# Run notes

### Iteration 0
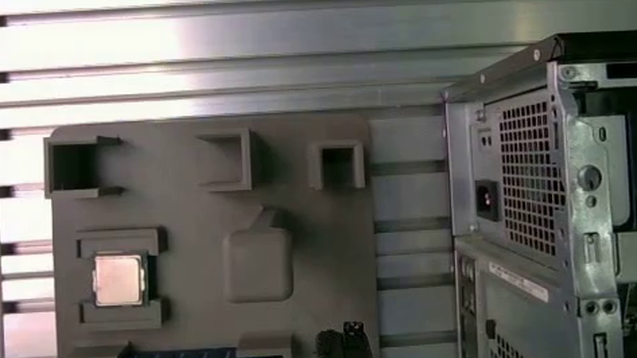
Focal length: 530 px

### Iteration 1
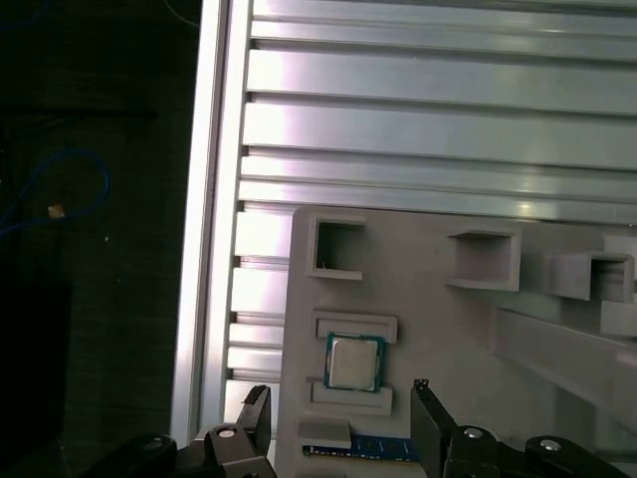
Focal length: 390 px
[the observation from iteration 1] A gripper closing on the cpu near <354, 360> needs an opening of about 3.8 cm.
